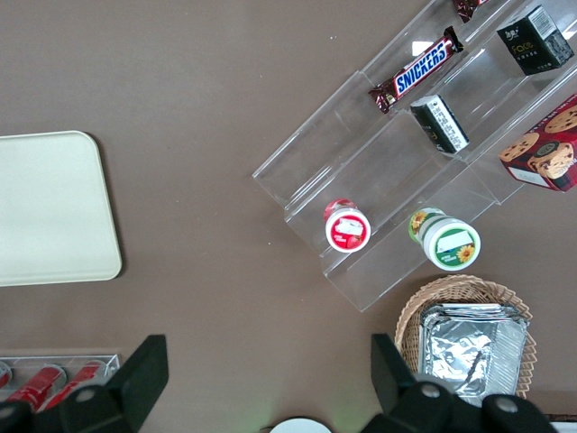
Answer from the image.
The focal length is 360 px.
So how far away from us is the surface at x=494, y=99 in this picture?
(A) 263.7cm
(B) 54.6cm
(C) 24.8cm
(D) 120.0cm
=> (B) 54.6cm
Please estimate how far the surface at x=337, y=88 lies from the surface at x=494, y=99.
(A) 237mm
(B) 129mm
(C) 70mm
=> (A) 237mm
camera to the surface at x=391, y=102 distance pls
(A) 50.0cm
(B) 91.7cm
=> (A) 50.0cm
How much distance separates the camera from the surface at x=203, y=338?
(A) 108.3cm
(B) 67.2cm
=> (B) 67.2cm
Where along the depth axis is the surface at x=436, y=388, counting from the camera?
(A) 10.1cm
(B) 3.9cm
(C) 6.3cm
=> (A) 10.1cm
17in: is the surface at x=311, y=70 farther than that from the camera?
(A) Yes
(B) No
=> (A) Yes
